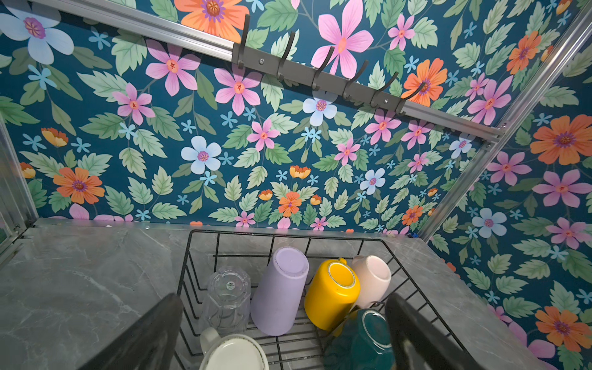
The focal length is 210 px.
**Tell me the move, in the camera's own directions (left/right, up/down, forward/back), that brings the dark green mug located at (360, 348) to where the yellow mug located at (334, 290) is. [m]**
Left by 0.020 m, up by 0.042 m, forward by 0.068 m.

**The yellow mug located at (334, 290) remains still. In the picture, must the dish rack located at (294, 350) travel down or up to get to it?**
Up.

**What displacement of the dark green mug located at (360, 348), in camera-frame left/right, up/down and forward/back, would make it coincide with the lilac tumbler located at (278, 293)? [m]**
Left by 0.113 m, up by 0.052 m, forward by 0.039 m.

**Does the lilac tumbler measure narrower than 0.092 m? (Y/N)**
Y.

